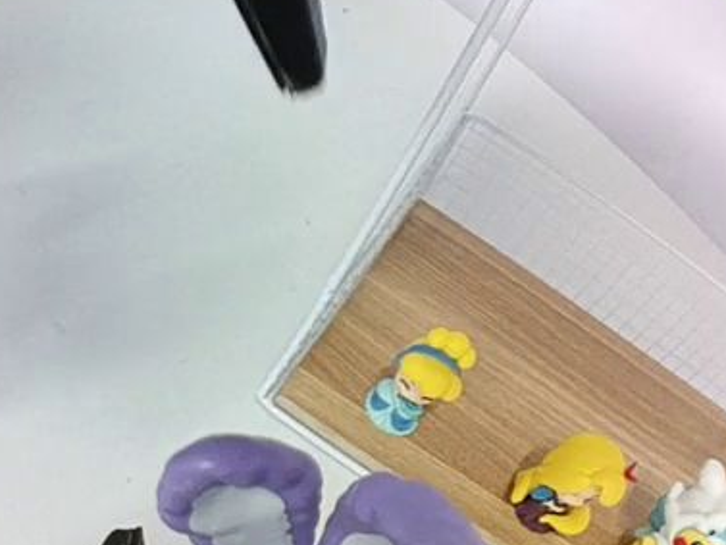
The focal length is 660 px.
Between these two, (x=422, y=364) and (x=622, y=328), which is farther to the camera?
(x=622, y=328)

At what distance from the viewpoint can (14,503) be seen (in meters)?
0.21

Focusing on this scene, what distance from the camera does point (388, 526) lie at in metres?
0.07

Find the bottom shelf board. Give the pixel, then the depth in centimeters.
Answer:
(532, 339), 37.9 centimeters

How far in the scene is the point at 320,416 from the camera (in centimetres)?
28.6

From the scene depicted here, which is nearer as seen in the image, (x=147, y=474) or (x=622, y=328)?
(x=147, y=474)

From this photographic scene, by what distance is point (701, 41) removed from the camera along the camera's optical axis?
600 mm

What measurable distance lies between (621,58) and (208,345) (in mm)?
571

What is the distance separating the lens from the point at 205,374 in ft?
0.95

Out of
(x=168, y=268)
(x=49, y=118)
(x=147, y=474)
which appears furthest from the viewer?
(x=49, y=118)

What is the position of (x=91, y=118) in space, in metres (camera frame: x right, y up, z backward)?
(-0.163, 0.093, -0.368)

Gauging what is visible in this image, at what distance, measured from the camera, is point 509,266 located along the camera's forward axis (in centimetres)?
41.7

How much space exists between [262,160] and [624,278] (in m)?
0.24

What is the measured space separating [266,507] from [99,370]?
226 millimetres

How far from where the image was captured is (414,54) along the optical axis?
1.997ft

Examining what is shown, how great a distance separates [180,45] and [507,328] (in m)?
0.31

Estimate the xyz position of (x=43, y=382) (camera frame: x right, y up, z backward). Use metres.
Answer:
(-0.131, -0.048, -0.250)

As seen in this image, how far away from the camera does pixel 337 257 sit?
37.4 cm
